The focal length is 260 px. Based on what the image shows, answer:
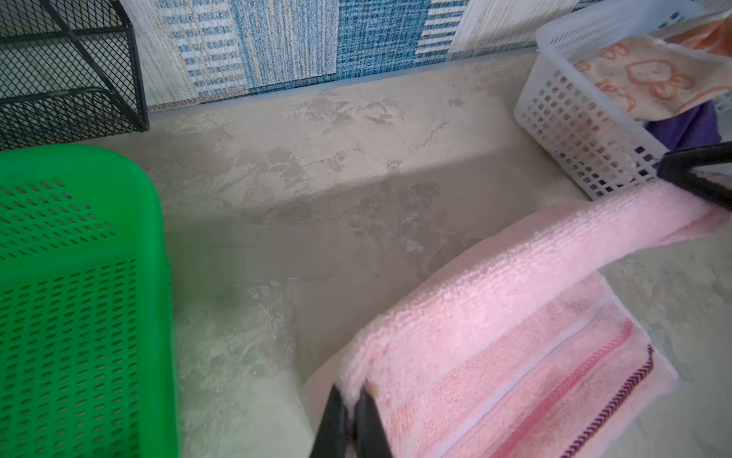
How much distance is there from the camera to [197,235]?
26.1cm

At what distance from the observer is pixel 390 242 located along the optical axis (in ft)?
0.94

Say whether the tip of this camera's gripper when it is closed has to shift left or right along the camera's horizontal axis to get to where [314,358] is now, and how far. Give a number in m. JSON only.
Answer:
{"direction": "left", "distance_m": 0.033}

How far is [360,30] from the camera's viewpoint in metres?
0.36

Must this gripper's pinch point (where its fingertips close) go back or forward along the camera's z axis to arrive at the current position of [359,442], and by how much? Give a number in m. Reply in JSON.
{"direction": "back", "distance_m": 0.031}

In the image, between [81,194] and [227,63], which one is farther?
[227,63]

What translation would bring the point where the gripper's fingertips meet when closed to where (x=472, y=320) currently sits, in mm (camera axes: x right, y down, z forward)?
(52, -11, 15)

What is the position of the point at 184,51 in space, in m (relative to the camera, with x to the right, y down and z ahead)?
(-0.193, -0.184, 0.297)

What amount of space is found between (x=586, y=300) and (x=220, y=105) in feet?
1.59

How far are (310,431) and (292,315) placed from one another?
8.8cm

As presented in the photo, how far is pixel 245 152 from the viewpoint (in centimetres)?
30.7

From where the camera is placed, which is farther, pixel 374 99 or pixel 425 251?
pixel 374 99

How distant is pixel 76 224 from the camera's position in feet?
0.68

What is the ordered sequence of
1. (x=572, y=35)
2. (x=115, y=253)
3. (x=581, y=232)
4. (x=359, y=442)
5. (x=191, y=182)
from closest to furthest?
(x=359, y=442)
(x=581, y=232)
(x=115, y=253)
(x=191, y=182)
(x=572, y=35)

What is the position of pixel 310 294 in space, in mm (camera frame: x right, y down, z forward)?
(-40, 68, 253)

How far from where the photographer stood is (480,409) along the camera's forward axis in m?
0.23

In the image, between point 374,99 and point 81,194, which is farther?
point 374,99

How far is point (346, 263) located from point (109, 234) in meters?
0.21

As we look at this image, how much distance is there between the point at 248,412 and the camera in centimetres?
21.0

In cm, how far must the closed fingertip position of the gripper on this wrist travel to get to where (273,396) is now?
16.4

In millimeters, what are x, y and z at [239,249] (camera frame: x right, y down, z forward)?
(-114, 27, 261)

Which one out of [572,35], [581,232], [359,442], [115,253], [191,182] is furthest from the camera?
[572,35]

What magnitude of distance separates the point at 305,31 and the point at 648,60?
424 millimetres

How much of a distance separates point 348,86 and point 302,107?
7.8 cm

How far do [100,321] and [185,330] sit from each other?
0.07 metres

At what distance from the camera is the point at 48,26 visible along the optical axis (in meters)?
0.23

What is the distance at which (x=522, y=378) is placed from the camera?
240 mm
